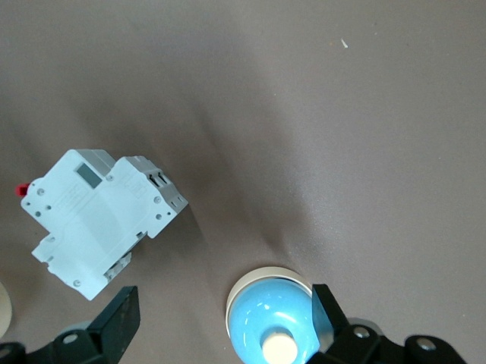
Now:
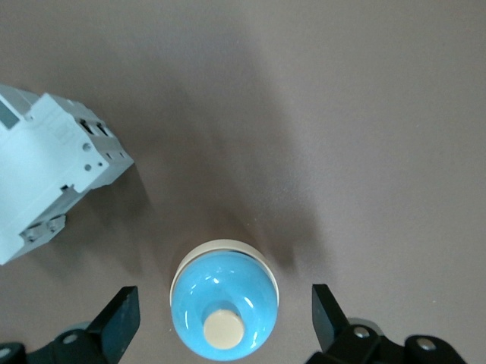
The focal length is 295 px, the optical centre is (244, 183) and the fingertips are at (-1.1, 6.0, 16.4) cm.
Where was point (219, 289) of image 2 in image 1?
[271, 314]
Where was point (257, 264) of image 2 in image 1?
[300, 288]
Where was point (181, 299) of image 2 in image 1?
[238, 326]
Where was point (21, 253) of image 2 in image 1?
[102, 289]
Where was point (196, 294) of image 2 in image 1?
[252, 320]
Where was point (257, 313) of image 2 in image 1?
[306, 333]
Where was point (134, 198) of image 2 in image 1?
[188, 232]
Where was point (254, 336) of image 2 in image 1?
[304, 354]
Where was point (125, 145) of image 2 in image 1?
[178, 186]
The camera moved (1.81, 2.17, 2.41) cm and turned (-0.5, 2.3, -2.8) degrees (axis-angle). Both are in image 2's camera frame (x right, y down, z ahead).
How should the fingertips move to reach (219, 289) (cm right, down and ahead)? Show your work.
Same point in image 1: (271, 314)
Lens distortion: small
With the camera's turn undone = (271, 314) rotated by (0.5, -2.3, 2.8) degrees = (253, 311)
Shift in x = 253 - 219 = 34 px
Pixels from centre = 253 - 244 = 9 px
Depth = (focal length * move right - pixels from centre * move ahead) / shift = (295 * 1.81 - 9 * 2.41) / 34 = (533.95 - 21.69) / 34 = 512.26 / 34 = 15.1 cm
Right of the camera = (x - centre x) * depth / focal length = (219 - 244) * 15.1 / 295 = -1.3 cm
Down from the camera = (y - centre y) * depth / focal length = (289 - 183) * 15.1 / 295 = 5.4 cm
From the fingertips = (right, down, depth) - fingertips = (-1.3, 5.4, 15.1) - (-1.1, 6.0, 16.4) = (-0.2, -0.6, -1.3) cm
Between the fingers? yes
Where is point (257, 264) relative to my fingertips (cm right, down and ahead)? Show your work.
Same point in image 1: (300, 288)
Lens distortion: small
With the camera's turn undone = (300, 288) rotated by (0.5, -2.3, 2.8) degrees = (283, 287)
Shift in x = 283 - 257 = 26 px
Pixels from centre = 283 - 244 = 39 px
Depth = (focal length * move right - pixels from centre * move ahead) / shift = (295 * 1.81 - 39 * 2.41) / 26 = (533.95 - 93.99) / 26 = 439.96 / 26 = 16.9 cm
Right of the camera = (x - centre x) * depth / focal length = (257 - 244) * 16.9 / 295 = 0.7 cm
Down from the camera = (y - centre y) * depth / focal length = (264 - 183) * 16.9 / 295 = 4.6 cm
From the fingertips = (right, down, depth) - fingertips = (0.7, 4.6, 16.9) - (-1.1, 6.0, 16.4) = (1.8, -1.4, 0.5) cm
Between the fingers? maybe
